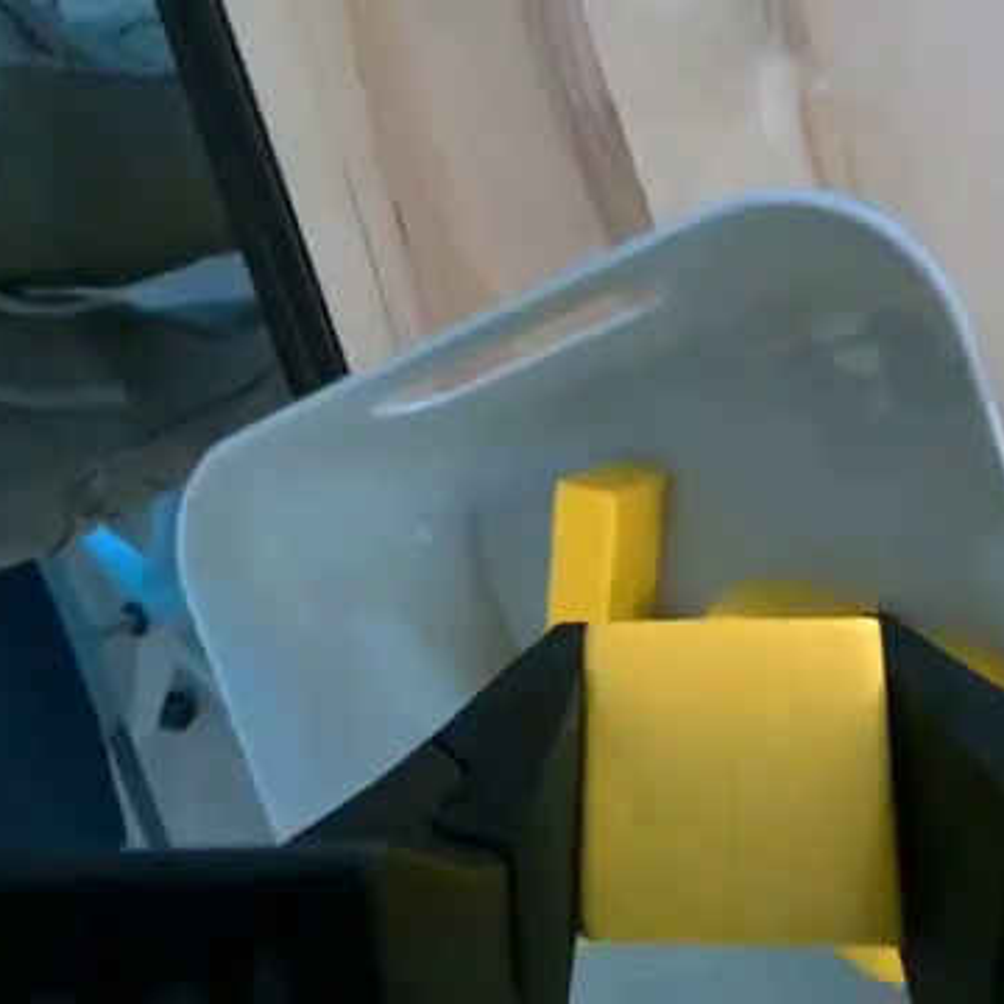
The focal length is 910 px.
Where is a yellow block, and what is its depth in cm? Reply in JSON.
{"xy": [737, 840], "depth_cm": 8.4}
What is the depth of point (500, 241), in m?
0.21
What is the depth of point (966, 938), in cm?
7.1
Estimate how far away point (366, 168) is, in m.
0.23
